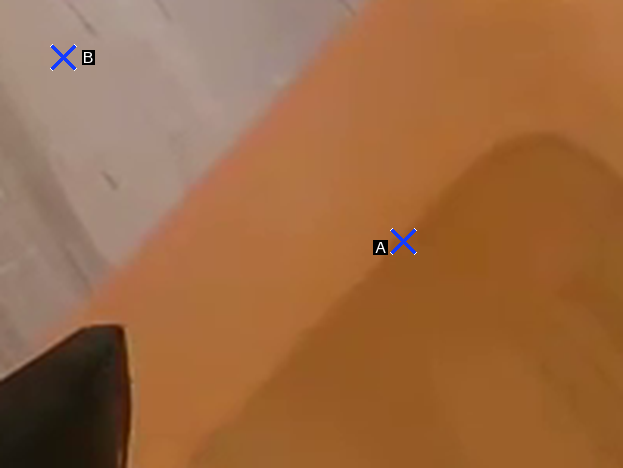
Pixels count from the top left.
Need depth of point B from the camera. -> approx. 21.5 centimeters
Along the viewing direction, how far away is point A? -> approx. 19.0 centimeters
